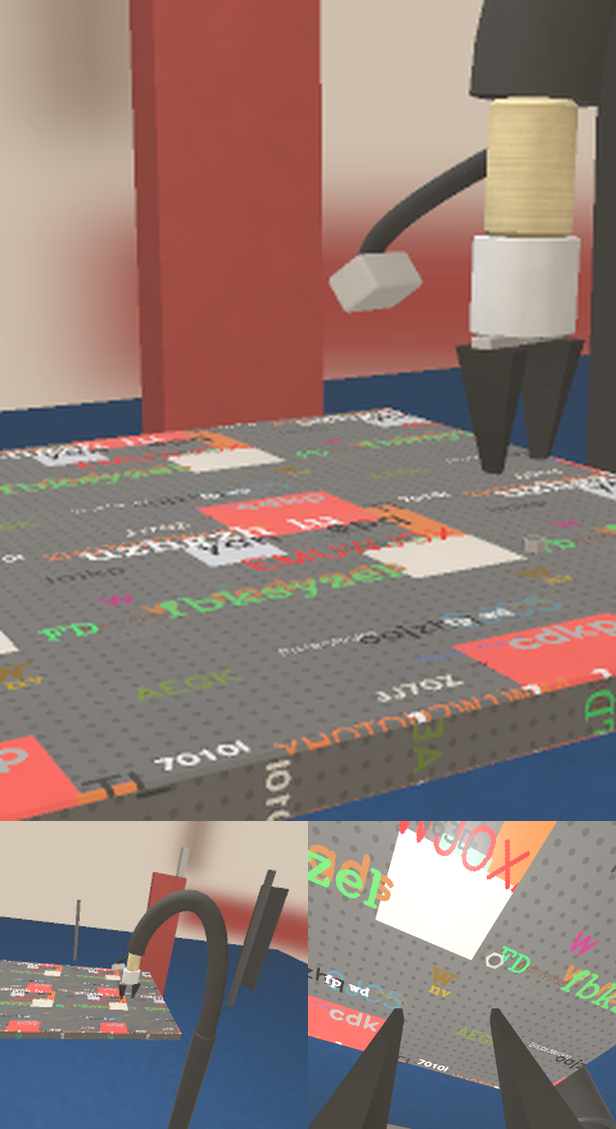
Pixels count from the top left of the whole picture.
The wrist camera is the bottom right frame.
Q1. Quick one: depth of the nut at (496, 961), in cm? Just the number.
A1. 16.8

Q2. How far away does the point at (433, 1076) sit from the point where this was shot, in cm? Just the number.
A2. 158.6

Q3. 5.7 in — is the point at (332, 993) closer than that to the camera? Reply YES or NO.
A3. NO

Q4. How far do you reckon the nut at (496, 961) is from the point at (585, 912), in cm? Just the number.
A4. 6.7

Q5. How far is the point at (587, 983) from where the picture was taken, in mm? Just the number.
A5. 185

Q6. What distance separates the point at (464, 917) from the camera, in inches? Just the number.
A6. 5.9

